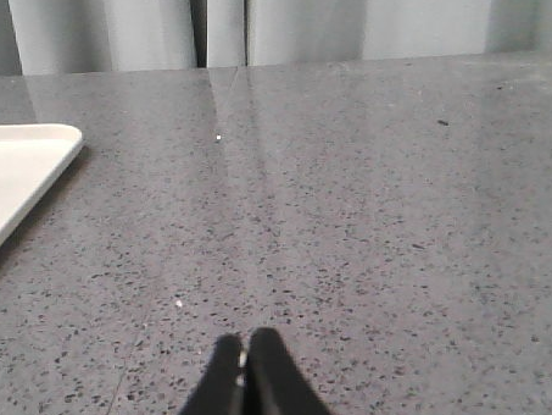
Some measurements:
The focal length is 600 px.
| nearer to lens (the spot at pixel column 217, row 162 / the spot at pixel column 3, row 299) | the spot at pixel column 3, row 299 |
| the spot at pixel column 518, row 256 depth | 11.1 inches |
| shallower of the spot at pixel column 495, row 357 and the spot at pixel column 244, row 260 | the spot at pixel column 495, row 357 |
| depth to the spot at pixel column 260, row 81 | 22.1 inches |
